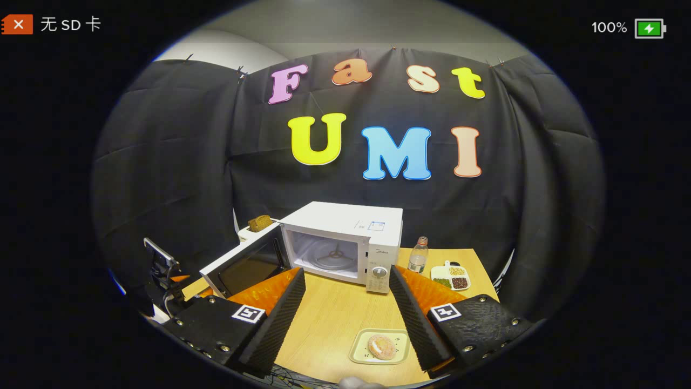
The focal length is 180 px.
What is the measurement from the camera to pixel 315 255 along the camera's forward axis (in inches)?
24.61

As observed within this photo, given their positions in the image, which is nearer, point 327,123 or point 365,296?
point 365,296

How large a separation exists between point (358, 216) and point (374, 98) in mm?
692

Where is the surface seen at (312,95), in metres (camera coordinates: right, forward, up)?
(-0.192, 0.807, 0.655)

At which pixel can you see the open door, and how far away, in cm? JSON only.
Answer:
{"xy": [243, 265], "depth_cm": 37.0}

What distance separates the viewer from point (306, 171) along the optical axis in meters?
0.92

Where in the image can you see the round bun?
(381, 346)

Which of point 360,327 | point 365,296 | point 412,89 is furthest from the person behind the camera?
point 412,89

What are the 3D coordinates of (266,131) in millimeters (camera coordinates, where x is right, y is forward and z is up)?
(-492, 907, 463)

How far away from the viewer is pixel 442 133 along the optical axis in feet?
2.36

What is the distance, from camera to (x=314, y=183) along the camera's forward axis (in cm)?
92.4

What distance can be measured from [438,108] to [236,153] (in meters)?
1.23

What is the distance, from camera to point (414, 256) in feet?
1.61

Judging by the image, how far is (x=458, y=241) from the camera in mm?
783

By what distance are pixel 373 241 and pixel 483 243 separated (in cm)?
78.7

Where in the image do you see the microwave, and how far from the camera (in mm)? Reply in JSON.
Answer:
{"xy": [351, 237], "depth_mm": 470}

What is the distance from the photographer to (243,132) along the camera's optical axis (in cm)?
91.4

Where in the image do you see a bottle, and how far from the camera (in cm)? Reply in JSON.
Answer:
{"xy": [418, 255], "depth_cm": 48.5}

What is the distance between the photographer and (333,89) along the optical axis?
0.78 meters

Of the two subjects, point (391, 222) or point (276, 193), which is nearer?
point (391, 222)

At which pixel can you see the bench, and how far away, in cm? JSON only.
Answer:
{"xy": [334, 319], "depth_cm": 38.5}

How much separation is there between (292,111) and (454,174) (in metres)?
0.96
